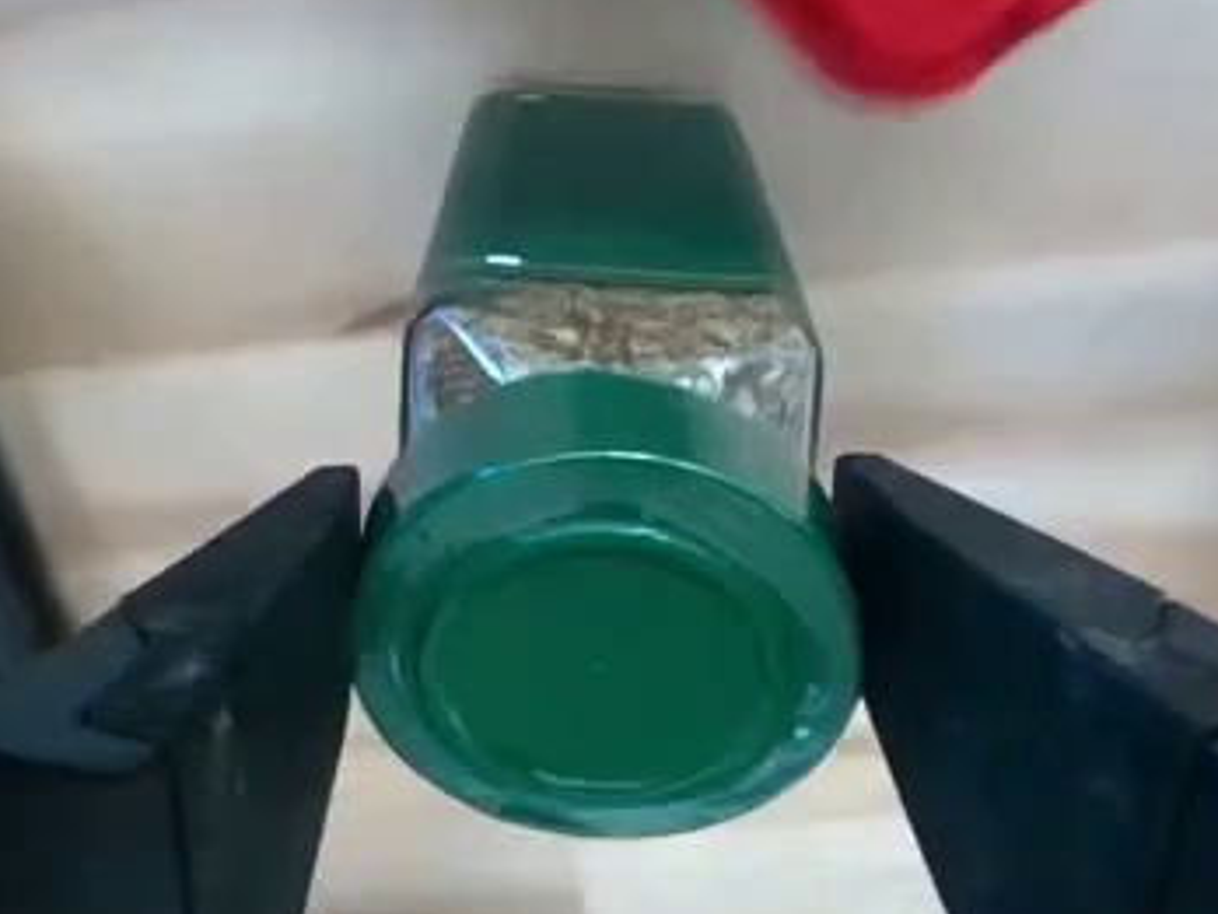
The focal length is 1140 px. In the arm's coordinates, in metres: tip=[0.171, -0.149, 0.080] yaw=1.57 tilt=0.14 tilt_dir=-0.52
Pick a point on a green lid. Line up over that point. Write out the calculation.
Green lid: at (603, 691)
Spot straight below the gripper: (585, 511)
Offset right in the image ≈ 0.001 m
Offset up in the image ≈ -0.001 m
Image right, in the arm's axes = (cos(yaw), sin(yaw)) = (cos(1.57), sin(1.57)) = (0.001, 1.000)
Image up, in the arm's axes = (-sin(yaw), cos(yaw)) = (-1.000, 0.001)
Move = offset right × image right + offset up × image up = 0.001 × (0.001, 1.000) + (-0.001) × (-1.000, 0.001) = (0.001, 0.001) m
New position = tip + move = (0.171, -0.149) + (0.001, 0.001) = (0.172, -0.148) m
Length of the move = √(0.001² + 0.001²) = 0.001 m
Lined up before moving (within 0.02 m)? 0.001 < 0.02, so yes
